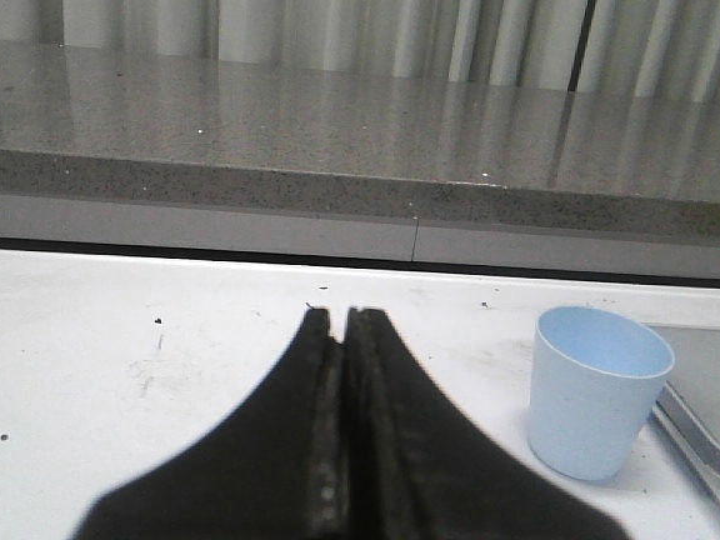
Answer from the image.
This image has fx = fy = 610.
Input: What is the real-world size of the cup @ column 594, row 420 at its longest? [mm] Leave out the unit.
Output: 103
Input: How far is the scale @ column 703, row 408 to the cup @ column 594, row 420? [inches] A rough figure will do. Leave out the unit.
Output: 4
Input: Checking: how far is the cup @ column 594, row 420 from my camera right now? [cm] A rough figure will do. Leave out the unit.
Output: 35
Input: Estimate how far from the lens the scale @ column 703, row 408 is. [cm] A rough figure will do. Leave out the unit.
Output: 39
